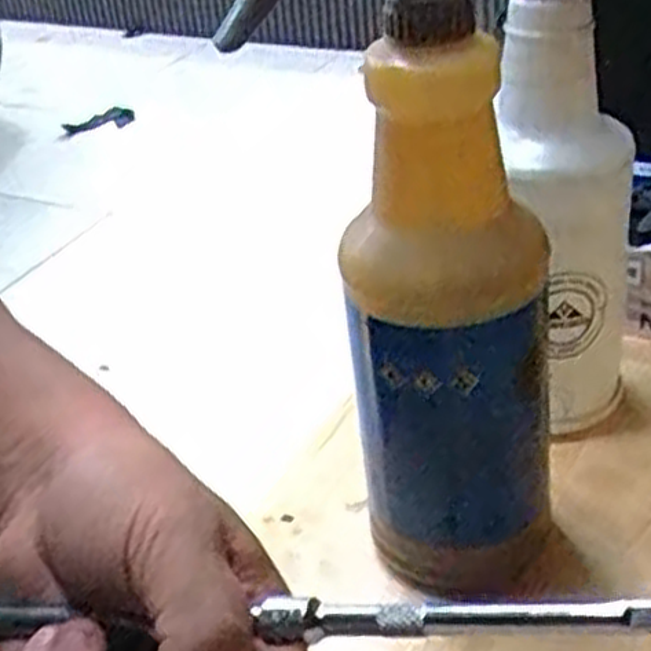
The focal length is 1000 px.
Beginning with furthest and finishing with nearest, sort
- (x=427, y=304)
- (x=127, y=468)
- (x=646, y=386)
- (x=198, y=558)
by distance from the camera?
(x=646, y=386) → (x=427, y=304) → (x=127, y=468) → (x=198, y=558)

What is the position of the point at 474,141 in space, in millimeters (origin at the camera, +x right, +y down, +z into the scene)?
(57, -70, 377)

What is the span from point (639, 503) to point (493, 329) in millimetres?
167

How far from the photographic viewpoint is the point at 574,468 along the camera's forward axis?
52.3cm

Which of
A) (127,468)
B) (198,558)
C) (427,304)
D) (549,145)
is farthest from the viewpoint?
(549,145)

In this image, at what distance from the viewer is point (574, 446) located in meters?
0.536

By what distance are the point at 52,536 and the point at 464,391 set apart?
17.5 cm

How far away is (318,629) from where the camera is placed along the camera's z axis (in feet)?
0.838

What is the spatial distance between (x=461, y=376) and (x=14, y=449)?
171 mm

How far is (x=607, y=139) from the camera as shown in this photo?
0.474 metres

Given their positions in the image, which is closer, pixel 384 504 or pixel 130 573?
pixel 130 573

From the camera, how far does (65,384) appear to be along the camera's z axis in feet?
1.125

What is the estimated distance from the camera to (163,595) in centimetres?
26.0

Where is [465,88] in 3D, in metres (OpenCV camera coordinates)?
(0.053, -0.089, 0.370)

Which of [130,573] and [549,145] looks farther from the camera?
[549,145]

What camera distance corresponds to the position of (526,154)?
1.578 feet

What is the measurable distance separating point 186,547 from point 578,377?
318 millimetres

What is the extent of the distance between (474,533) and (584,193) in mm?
167

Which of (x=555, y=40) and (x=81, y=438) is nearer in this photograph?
(x=81, y=438)

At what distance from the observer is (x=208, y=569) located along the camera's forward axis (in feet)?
0.864

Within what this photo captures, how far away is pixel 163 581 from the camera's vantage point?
26.1cm

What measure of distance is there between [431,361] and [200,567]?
0.504 ft

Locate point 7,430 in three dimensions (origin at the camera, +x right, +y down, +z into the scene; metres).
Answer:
(-0.103, 0.034, 0.329)
